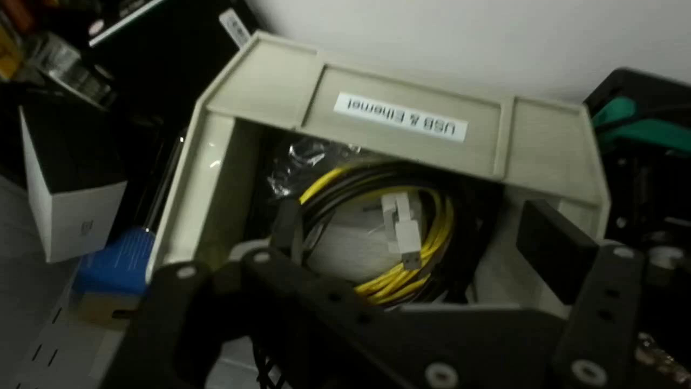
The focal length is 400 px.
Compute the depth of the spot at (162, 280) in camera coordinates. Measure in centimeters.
10.0
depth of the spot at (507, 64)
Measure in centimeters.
24.7
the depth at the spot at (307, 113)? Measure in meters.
0.186
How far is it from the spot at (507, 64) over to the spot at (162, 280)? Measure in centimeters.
23.1
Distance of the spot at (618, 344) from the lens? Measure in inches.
2.9
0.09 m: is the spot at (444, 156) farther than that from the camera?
yes
